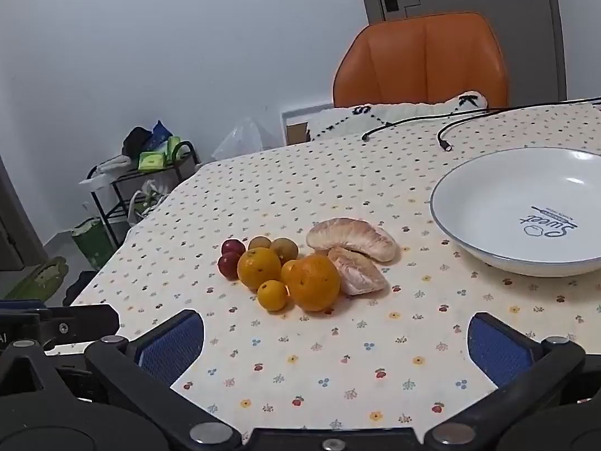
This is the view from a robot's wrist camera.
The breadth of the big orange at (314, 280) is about 0.039 meters.
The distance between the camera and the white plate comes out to 0.357 meters.
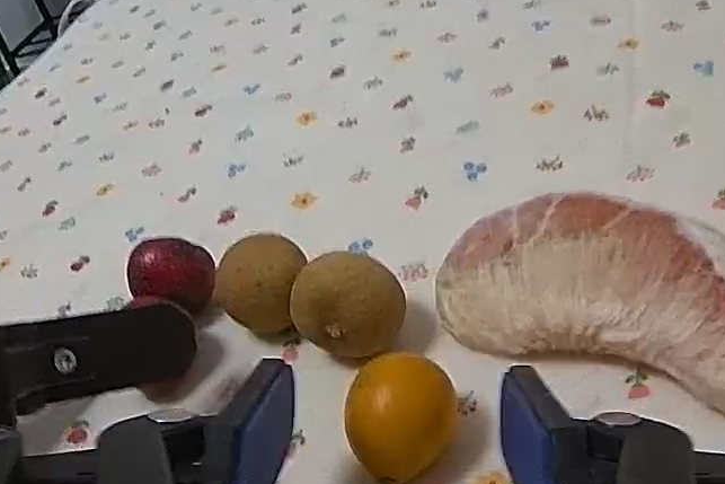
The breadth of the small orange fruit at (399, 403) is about 0.022 meters.
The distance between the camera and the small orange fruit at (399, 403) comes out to 0.158 meters.
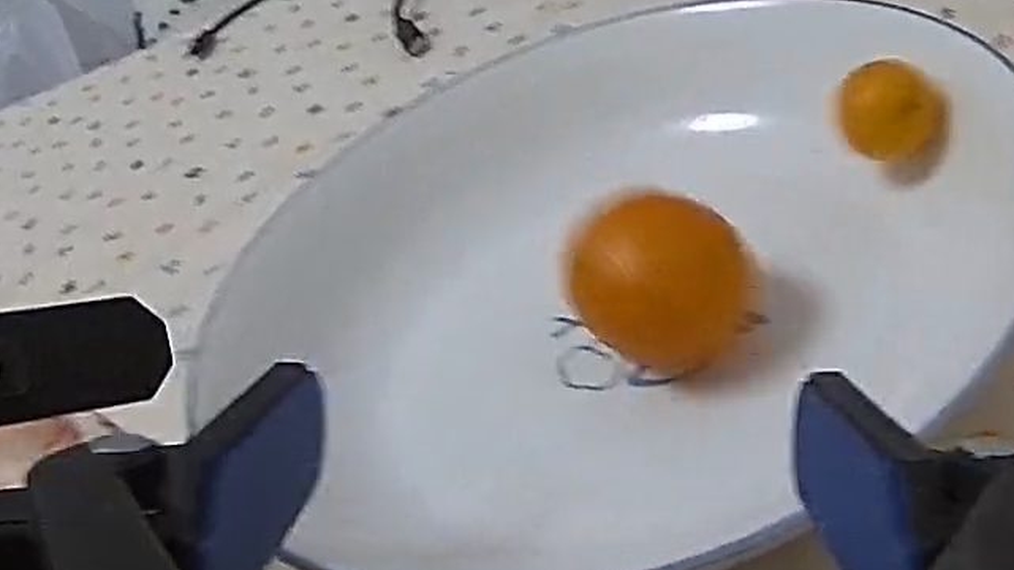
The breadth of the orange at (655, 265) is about 0.040 meters.
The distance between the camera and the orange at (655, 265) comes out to 0.245 meters.
